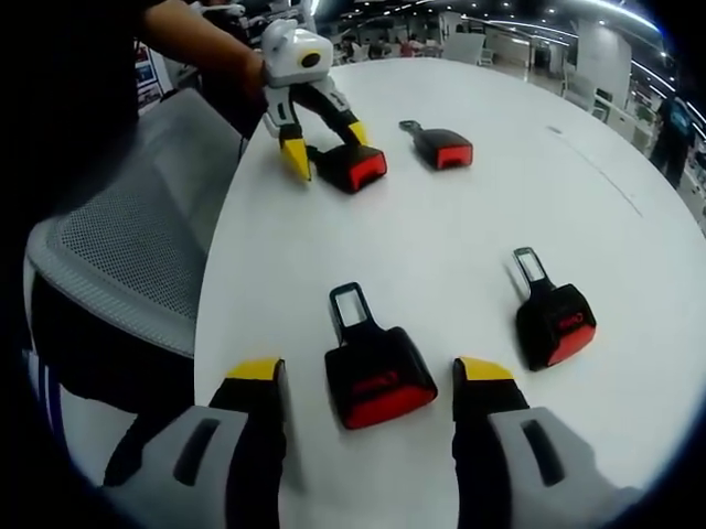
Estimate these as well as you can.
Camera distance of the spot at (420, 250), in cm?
Close to 18.1 cm.
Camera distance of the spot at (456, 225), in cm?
Close to 19.2 cm.
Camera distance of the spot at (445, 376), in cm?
Close to 12.2 cm.
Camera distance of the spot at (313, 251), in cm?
Close to 19.7 cm.
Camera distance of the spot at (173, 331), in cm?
Close to 15.0 cm.
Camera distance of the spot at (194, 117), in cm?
Close to 29.8 cm.
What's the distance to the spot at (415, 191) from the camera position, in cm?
The spot at (415, 191) sits about 22.8 cm away.
